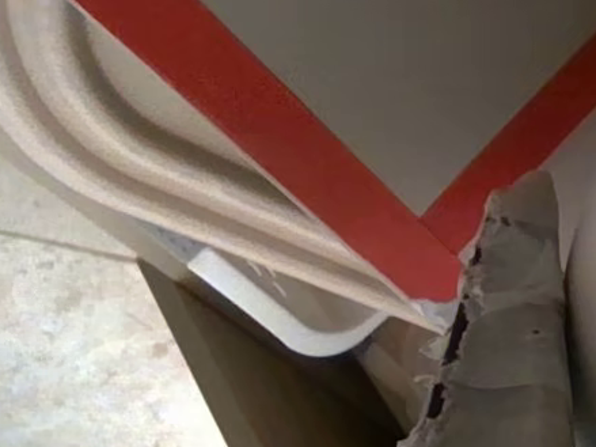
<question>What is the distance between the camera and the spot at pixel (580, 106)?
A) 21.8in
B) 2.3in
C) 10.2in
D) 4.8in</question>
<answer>D)</answer>
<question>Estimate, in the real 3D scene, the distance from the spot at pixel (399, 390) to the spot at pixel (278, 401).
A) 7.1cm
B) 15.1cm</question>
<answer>A)</answer>
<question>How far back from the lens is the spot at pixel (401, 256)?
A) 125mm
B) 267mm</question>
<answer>A)</answer>
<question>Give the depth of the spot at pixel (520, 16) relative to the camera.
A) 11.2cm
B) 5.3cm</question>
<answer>A)</answer>
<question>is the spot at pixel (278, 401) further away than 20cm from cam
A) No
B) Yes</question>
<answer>B)</answer>
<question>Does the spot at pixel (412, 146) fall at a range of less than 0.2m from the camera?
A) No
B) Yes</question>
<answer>B)</answer>
